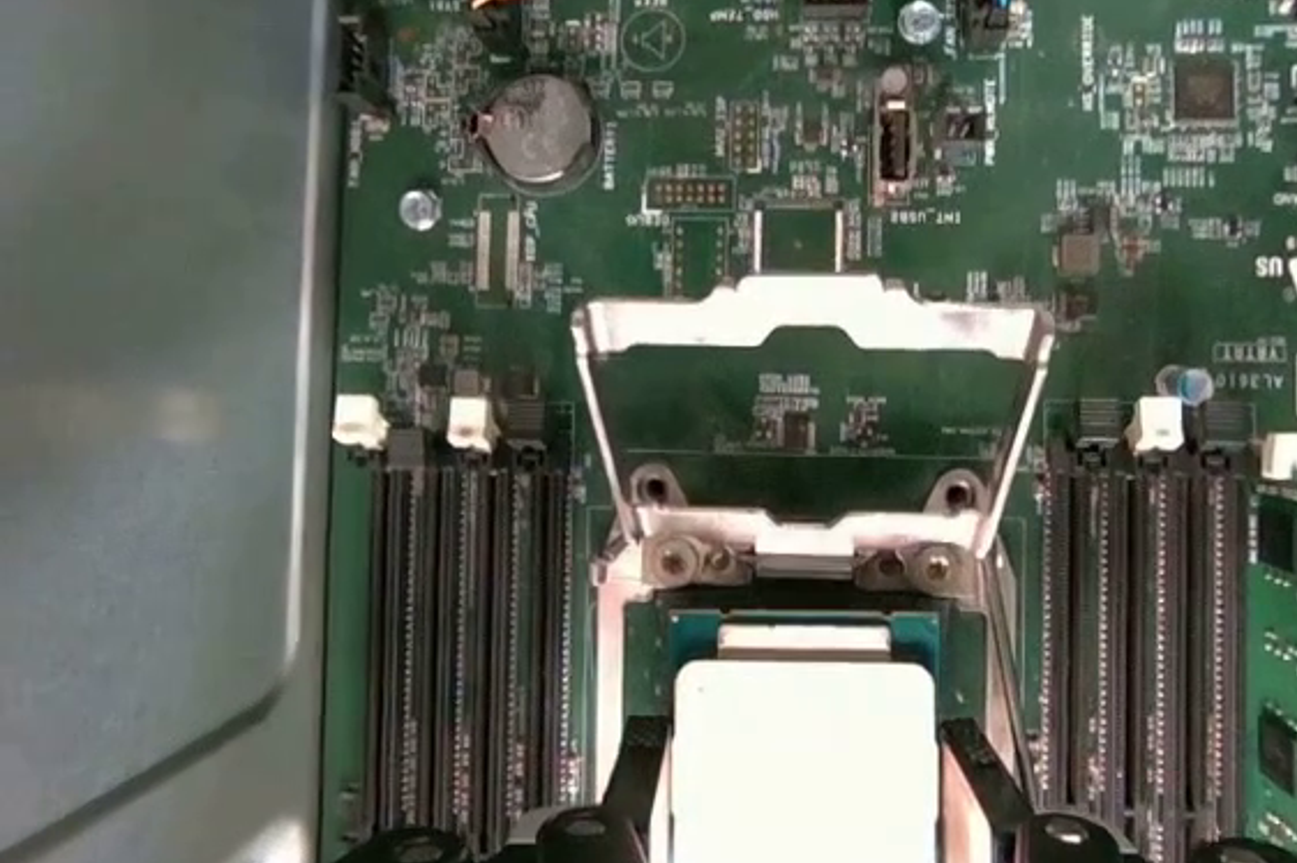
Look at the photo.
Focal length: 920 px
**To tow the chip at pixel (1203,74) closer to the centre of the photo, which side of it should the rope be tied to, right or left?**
left

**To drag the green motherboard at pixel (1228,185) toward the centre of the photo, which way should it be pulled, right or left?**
left

